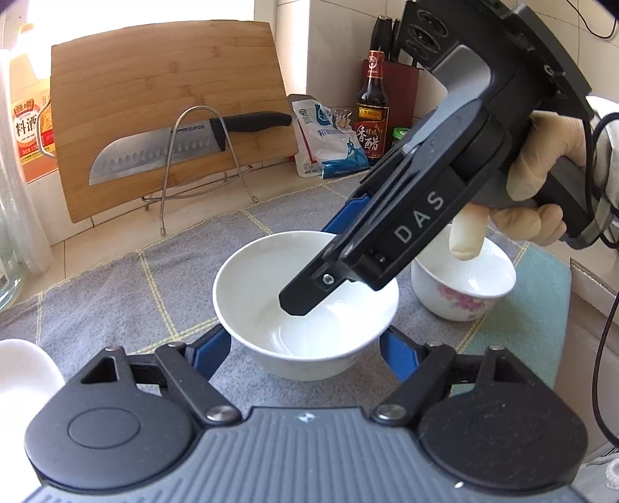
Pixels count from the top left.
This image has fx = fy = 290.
[INFO] the point at 230,278 camera range: 17 centimetres
[INFO] deeper of the point at 216,124 and the point at 370,271: the point at 216,124
[INFO] range the point at 506,56 to the point at 82,332: 35 centimetres
[INFO] the point at 506,56 distance from lens: 7 centimetres
